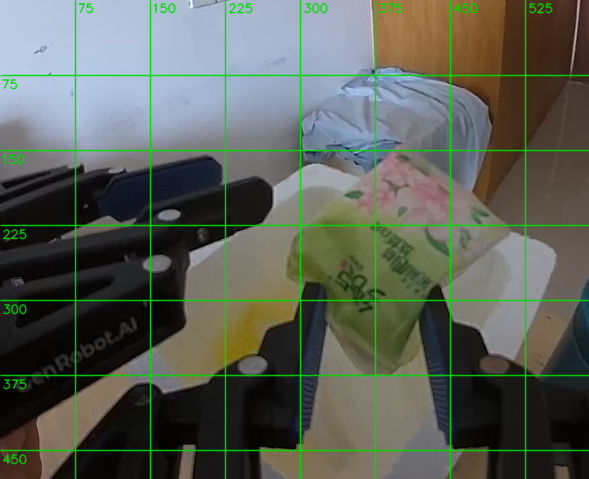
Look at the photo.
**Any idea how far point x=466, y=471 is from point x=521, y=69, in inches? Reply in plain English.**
From point x=466, y=471 to point x=521, y=69 it is 66.8 inches.

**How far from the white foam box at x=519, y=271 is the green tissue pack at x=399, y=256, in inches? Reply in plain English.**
Measured in 3D, the distance from the green tissue pack at x=399, y=256 to the white foam box at x=519, y=271 is 3.5 inches.

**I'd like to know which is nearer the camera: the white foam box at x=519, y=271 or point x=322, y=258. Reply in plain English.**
Of the white foam box at x=519, y=271 and point x=322, y=258, the shallower in depth is point x=322, y=258.

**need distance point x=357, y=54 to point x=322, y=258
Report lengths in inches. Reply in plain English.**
Point x=357, y=54 and point x=322, y=258 are 60.4 inches apart.

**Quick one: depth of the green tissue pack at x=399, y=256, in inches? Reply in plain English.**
The depth at the green tissue pack at x=399, y=256 is 4.4 inches.

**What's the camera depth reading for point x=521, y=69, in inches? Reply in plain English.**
From where the picture was taken, point x=521, y=69 is about 52.5 inches away.

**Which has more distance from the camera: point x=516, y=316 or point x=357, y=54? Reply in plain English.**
Looking at point x=357, y=54 and point x=516, y=316, the one further back is point x=357, y=54.

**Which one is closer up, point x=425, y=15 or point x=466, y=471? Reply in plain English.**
Between point x=425, y=15 and point x=466, y=471, the one closer to the camera is point x=466, y=471.

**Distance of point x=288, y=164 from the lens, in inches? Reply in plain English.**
The depth at point x=288, y=164 is 55.9 inches.

